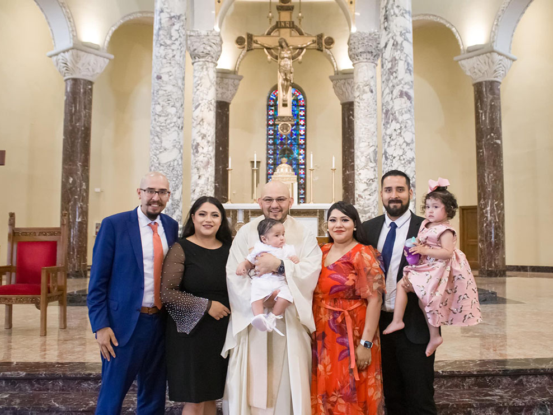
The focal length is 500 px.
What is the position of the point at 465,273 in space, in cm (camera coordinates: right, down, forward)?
(105, 37, 278)

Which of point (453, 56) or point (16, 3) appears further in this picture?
point (453, 56)

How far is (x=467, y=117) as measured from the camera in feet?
47.6

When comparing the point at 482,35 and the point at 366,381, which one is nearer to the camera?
the point at 366,381

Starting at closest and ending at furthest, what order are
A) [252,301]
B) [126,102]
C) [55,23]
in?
[252,301] < [55,23] < [126,102]

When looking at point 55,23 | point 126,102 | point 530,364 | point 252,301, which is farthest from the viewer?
point 126,102

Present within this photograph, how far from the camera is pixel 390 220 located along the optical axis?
310 centimetres

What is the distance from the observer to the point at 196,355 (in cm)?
273

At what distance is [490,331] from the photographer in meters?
5.56

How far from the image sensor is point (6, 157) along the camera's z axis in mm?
11146

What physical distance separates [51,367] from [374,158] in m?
6.86

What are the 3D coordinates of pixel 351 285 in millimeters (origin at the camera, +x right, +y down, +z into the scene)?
(407, 421, 2714)

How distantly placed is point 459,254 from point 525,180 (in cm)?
1200

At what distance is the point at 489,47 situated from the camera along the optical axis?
1158 centimetres

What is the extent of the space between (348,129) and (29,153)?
8.17m

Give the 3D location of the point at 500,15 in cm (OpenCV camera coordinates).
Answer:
(515, -441, 1155)

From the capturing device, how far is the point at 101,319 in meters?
2.77

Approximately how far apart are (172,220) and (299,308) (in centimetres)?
103

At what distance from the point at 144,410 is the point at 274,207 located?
140 cm

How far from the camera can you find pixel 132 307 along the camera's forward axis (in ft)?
9.29

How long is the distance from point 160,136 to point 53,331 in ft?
9.37

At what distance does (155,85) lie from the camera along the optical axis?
7.02 metres

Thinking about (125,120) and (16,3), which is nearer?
(16,3)
